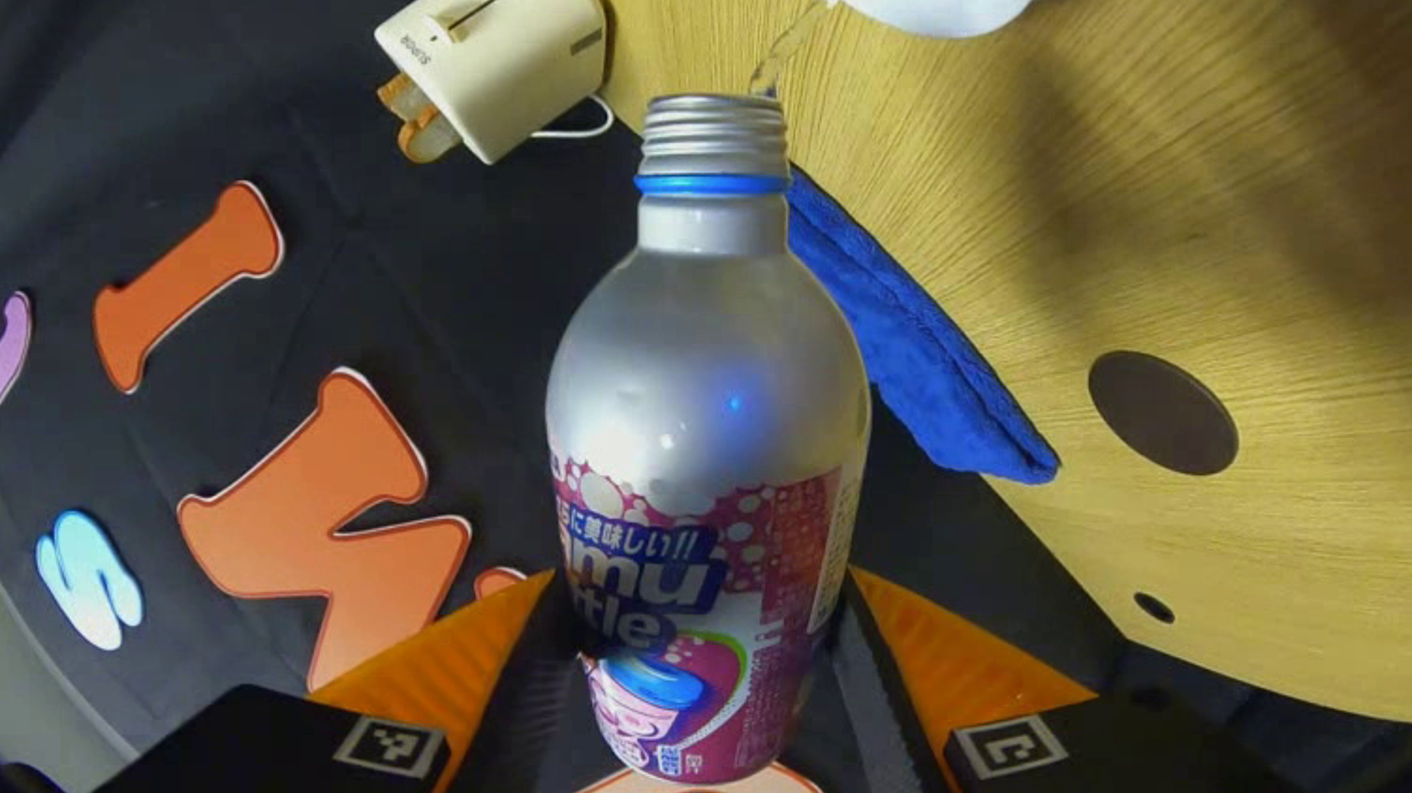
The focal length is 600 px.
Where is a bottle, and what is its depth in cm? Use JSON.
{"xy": [704, 406], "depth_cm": 8.7}
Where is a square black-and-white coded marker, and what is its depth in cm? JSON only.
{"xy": [1014, 745], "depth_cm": 5.8}
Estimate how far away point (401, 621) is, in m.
0.464
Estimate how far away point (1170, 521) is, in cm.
31.1
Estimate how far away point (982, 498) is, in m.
0.527
